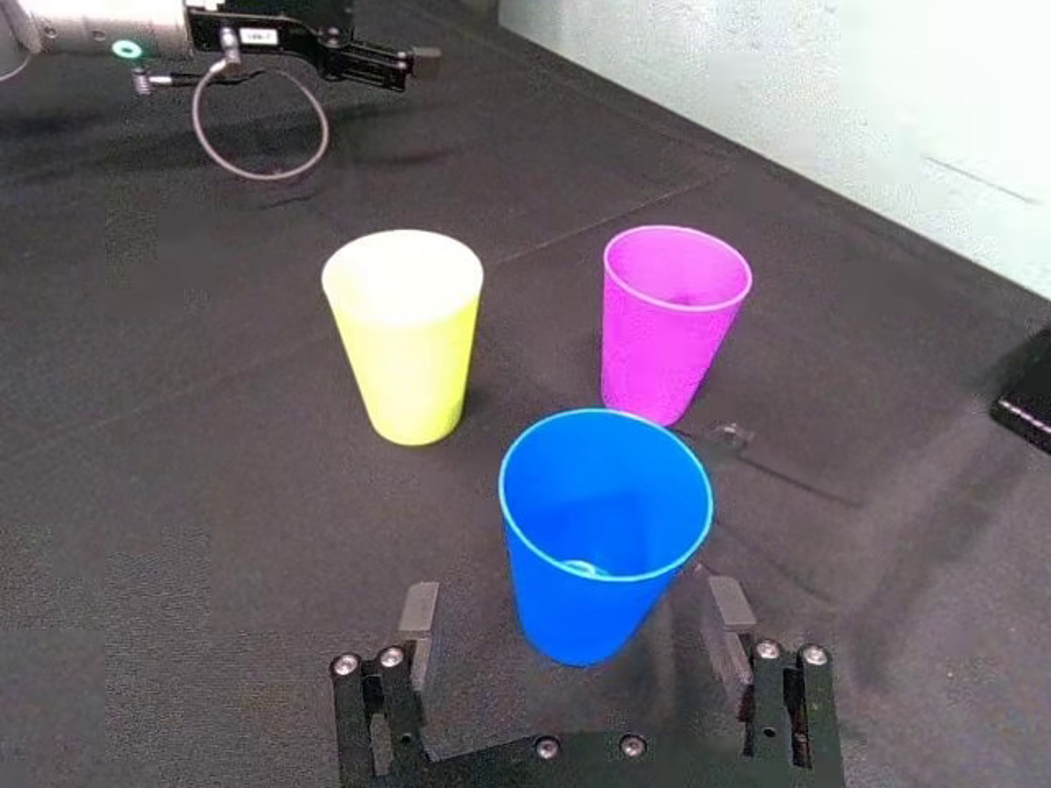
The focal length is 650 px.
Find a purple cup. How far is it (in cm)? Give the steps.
Position in the image: (672, 320)
Opposite edges: (602, 301), (722, 341)
Apparent size = √((722 − 602)² + (341 − 301)²) = 126 px
Physical size ≈ 5.5 cm
Distance = focal length × physical size / apparent size = 650 × 5.5 / 126 = 28.4 cm
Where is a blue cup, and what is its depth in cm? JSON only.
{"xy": [600, 532], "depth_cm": 25.4}
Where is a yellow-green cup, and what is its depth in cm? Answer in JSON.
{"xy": [406, 337], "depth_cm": 24.3}
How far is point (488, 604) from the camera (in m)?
0.25
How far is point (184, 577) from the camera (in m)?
0.25
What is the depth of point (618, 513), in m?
0.24
